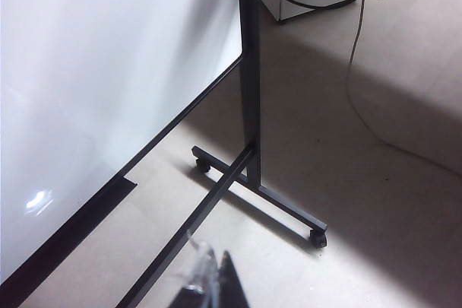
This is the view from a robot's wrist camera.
### From the tips of the fingers, how far is it to the whiteboard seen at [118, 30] in millimeters? Tell me briefly.
About 357 mm.

